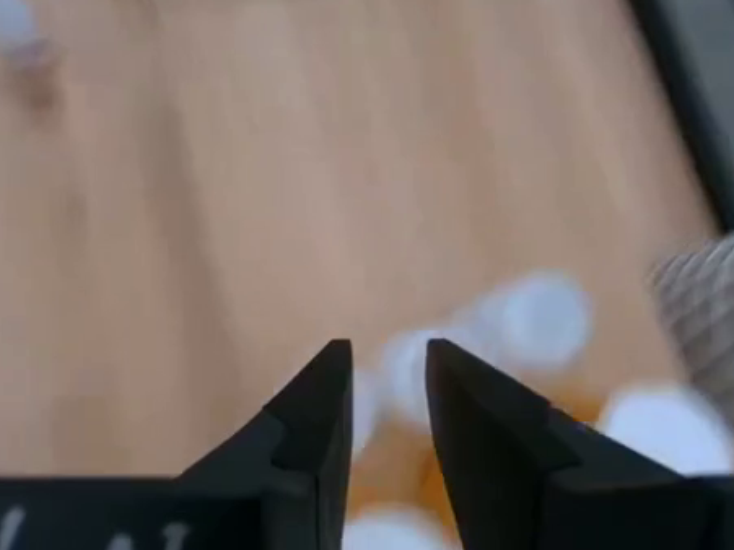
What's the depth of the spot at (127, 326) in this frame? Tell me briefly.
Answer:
The depth is 0.346 metres.
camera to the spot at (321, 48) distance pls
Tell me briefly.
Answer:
That's 0.246 metres.
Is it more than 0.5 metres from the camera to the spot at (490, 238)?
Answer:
no
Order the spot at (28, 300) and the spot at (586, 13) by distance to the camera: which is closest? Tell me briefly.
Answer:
The spot at (28, 300) is the nearer one.
